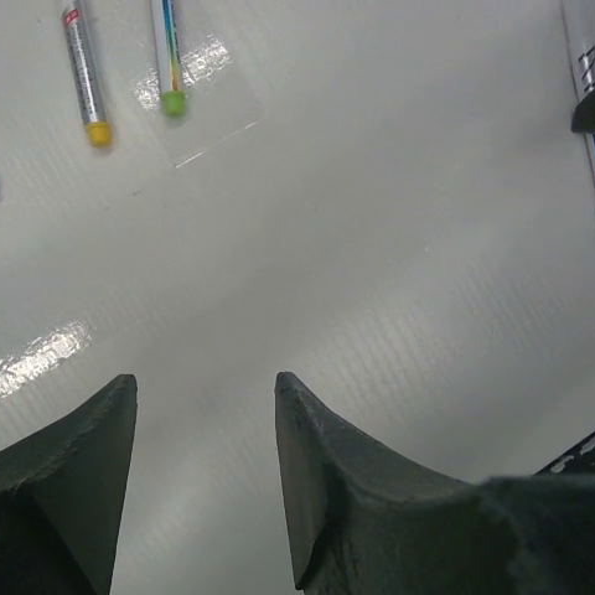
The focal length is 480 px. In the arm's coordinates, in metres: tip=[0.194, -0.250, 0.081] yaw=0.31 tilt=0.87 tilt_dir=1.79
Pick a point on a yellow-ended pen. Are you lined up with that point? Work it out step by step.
Yellow-ended pen: at (86, 74)
Spot straight below the gripper: (195, 362)
Offset right in the picture: about -0.047 m
Offset up in the picture: about 0.120 m
Picture right, in the arm's axes = (cos(yaw), sin(yaw)) = (cos(0.31), sin(0.31)) = (0.952, 0.305)
Picture up, in the arm's axes = (-sin(yaw), cos(yaw)) = (-0.305, 0.952)
Move = offset right * picture right + offset up * picture up = -0.047 * (0.952, 0.305) + 0.120 * (-0.305, 0.952) = (-0.081, 0.100) m
Goal = tip + move = (0.194, -0.250) + (-0.081, 0.100) = (0.113, -0.150) m
Distance to move = sqrt((-0.081)^2 + 0.100^2) = 0.129 m
Lined up (within 0.02 m)? 0.129 >= 0.02, so no
